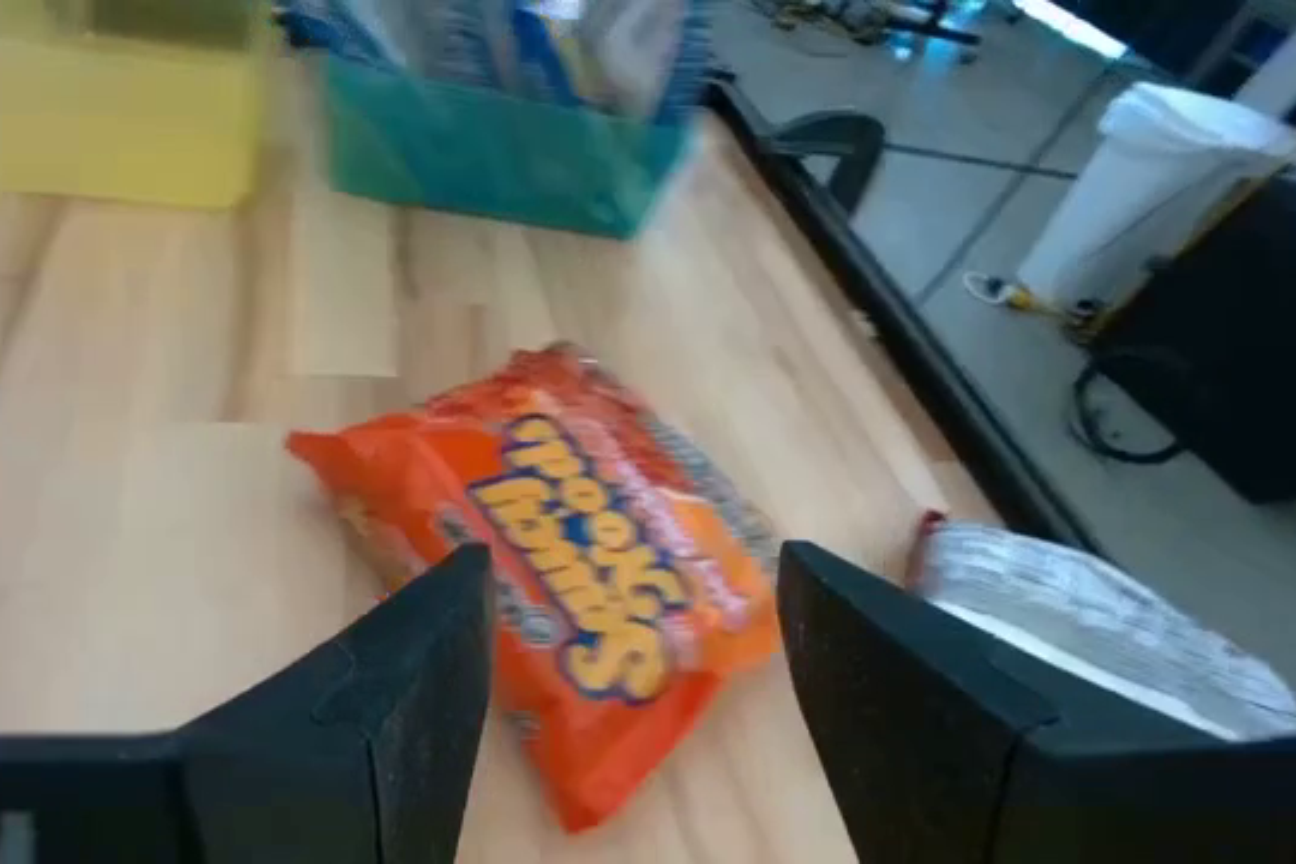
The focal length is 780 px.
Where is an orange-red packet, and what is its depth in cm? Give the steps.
Pixel: (534, 466)
Edge pixels: (456, 388), (695, 716)
Apparent size = √((695 − 456)² + (716 − 388)²) = 406 px
True size ≈ 12.3 cm
Distance from the camera = focal length × true size ÷ apparent size = 780 × 12.3 ÷ 406 = 23.6 cm
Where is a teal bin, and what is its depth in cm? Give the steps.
Pixel: (442, 145)
Edge pixels: (327, 123), (659, 188)
Apparent size = √((659 − 327)² + (188 − 123)²) = 338 px
True size ≈ 16.4 cm
Distance from the camera = focal length × true size ÷ apparent size = 780 × 16.4 ÷ 338 = 37.8 cm
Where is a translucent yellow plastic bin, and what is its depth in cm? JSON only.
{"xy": [94, 116], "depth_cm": 30.9}
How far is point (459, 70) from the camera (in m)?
0.353
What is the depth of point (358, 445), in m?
0.233
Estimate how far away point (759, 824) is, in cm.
21.9
